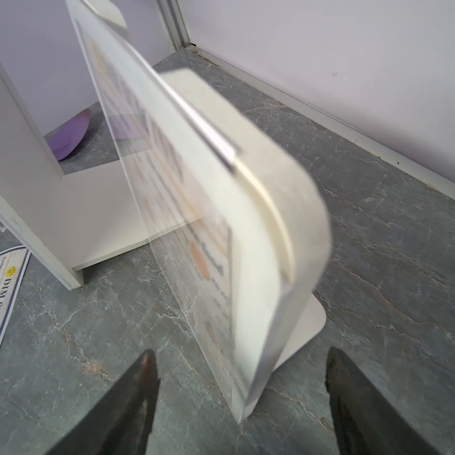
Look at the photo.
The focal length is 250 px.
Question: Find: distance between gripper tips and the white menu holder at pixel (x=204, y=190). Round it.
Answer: approx 7cm

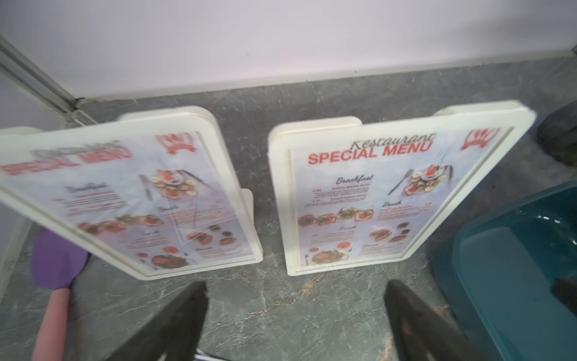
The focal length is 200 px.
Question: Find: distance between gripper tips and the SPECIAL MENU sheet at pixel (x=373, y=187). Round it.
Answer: approx 10cm

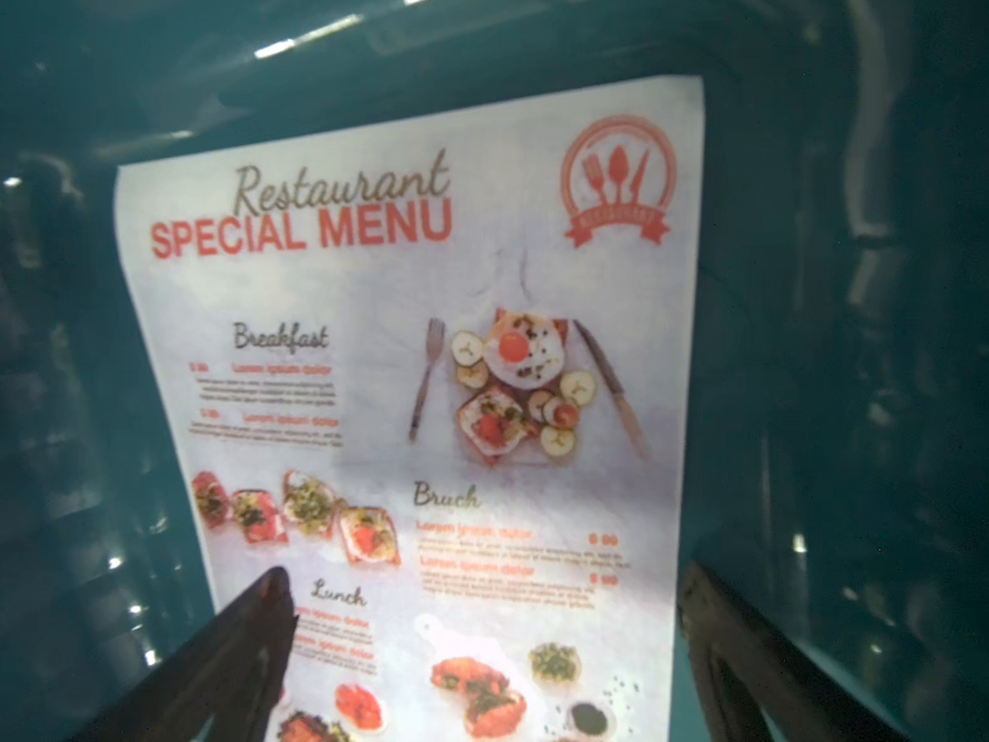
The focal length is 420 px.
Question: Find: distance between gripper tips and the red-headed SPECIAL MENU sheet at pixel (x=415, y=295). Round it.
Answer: approx 6cm

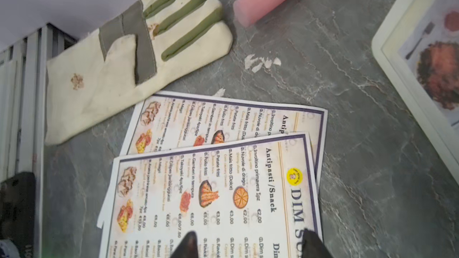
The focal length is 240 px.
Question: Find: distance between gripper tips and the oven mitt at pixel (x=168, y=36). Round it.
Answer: approx 24cm

